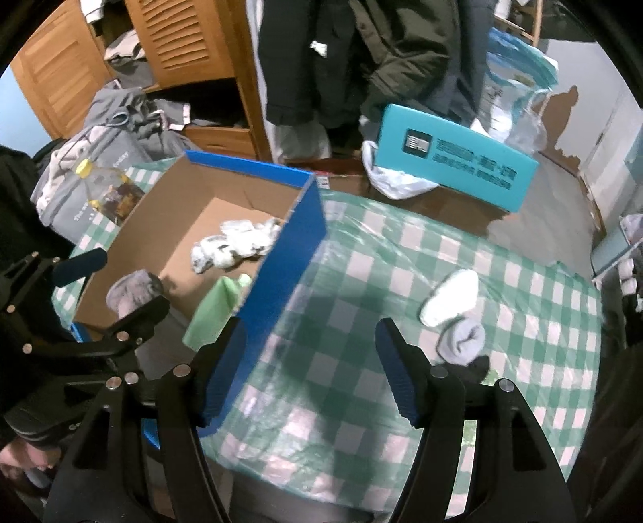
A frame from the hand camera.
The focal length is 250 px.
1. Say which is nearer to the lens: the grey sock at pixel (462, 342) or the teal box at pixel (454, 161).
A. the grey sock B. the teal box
A.
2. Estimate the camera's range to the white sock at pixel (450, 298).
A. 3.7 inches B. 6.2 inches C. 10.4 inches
C.
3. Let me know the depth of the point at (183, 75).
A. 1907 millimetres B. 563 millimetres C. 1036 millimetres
B.
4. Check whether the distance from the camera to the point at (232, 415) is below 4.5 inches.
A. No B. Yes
A.
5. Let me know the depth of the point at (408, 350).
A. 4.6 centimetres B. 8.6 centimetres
B.
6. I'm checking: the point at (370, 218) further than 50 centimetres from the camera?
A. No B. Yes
A.
